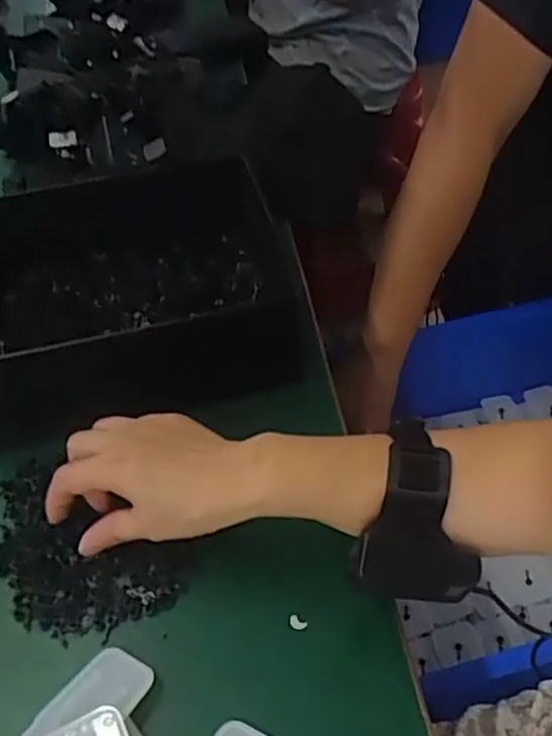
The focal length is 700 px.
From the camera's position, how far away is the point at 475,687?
521mm

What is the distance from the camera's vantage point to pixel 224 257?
592 millimetres

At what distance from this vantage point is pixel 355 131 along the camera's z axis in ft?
3.85

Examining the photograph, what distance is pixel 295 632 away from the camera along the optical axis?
1.291ft

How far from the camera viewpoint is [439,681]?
1.728ft

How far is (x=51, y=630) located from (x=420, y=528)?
0.726ft

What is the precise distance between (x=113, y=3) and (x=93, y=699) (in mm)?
825

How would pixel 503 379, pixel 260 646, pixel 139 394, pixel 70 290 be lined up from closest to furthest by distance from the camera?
pixel 260 646 < pixel 139 394 < pixel 70 290 < pixel 503 379

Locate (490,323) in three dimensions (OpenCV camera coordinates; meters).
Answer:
(0.249, -0.051, 0.800)

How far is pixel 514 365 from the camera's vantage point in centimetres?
84.2

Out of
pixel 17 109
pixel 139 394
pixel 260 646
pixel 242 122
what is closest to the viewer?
pixel 260 646

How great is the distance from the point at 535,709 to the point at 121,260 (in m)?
0.47

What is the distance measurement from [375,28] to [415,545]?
953 millimetres

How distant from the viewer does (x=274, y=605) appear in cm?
40.4

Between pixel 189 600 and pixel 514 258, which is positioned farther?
pixel 514 258

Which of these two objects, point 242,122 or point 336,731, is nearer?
point 336,731

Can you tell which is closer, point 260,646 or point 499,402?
point 260,646

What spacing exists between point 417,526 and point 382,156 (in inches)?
39.27

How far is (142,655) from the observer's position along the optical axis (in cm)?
39.1

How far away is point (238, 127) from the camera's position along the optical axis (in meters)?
0.99

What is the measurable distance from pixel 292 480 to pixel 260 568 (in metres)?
0.07

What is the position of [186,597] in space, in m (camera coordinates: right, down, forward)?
(-0.053, 0.137, 0.414)

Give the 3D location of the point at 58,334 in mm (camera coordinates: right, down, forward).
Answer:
(-157, -23, 533)
